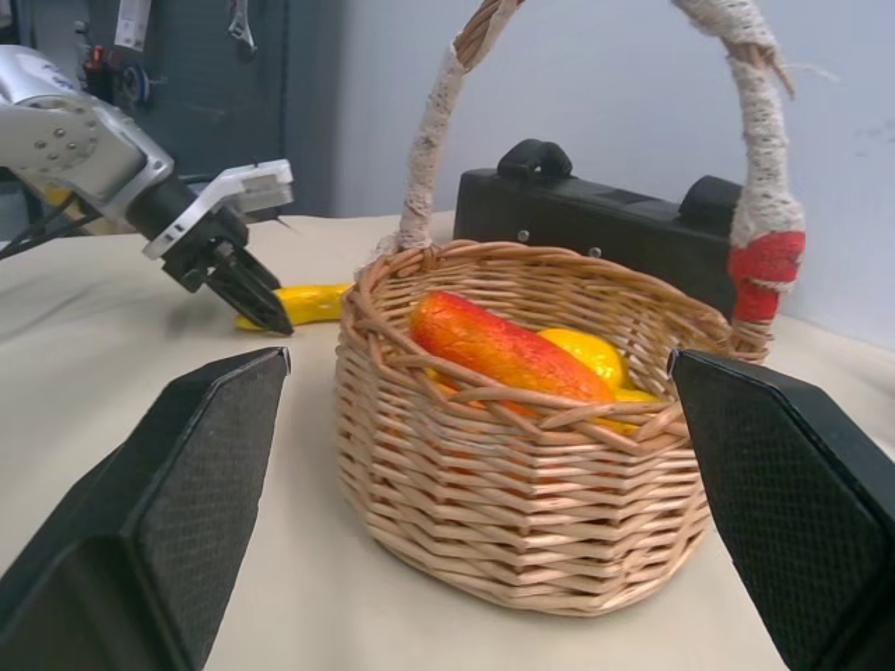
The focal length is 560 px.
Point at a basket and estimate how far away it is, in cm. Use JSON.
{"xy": [536, 509], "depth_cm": 20.0}
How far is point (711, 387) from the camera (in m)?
0.087
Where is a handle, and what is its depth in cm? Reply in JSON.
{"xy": [769, 220], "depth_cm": 21.1}
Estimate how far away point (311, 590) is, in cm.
22.6
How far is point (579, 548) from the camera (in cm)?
20.9
